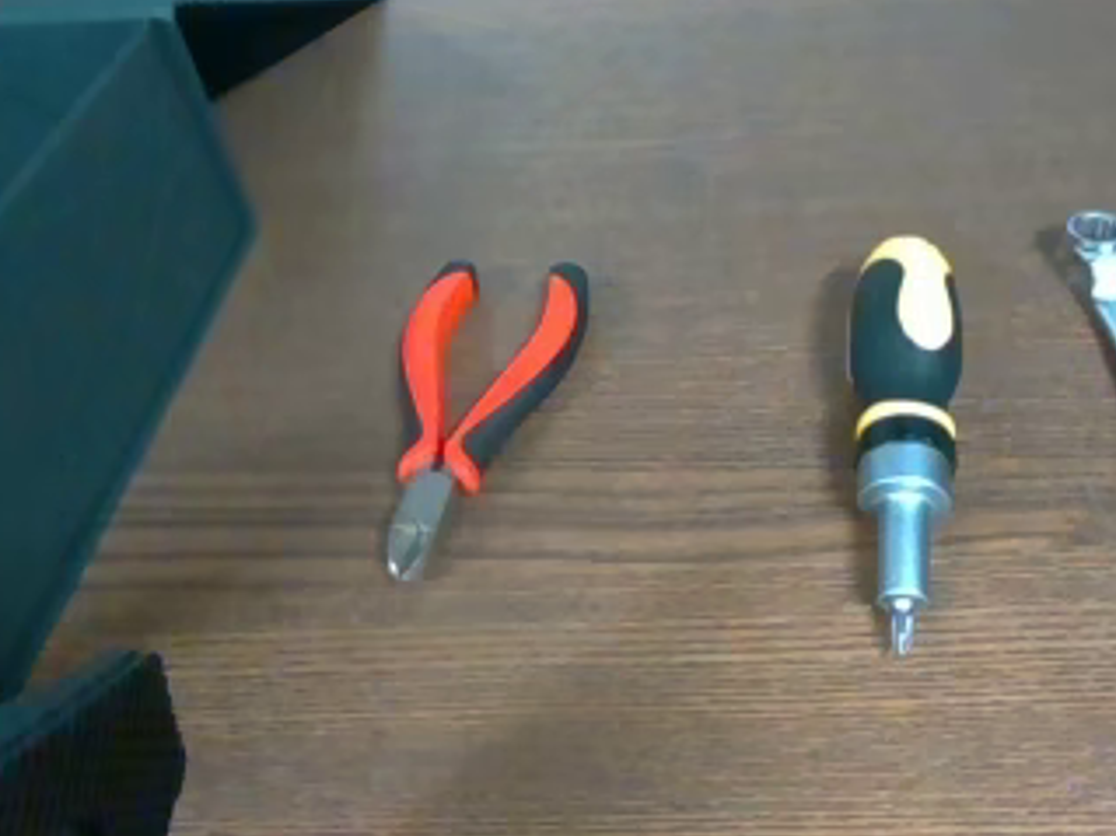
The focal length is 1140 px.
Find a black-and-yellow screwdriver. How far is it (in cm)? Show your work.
Position in the image: (907, 323)
Opposite edges: (855, 444), (953, 444)
Apparent size = 953 − 855 = 98 px
Real size ≈ 2.3 cm
Depth = focal length × real size / apparent size = 1140 × 2.3 / 98 = 26.8 cm
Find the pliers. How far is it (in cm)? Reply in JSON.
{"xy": [446, 456], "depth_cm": 29.0}
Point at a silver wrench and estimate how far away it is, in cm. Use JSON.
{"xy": [1100, 236], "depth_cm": 34.8}
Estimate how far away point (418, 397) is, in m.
0.306
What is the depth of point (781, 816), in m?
0.229
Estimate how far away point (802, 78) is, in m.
0.435
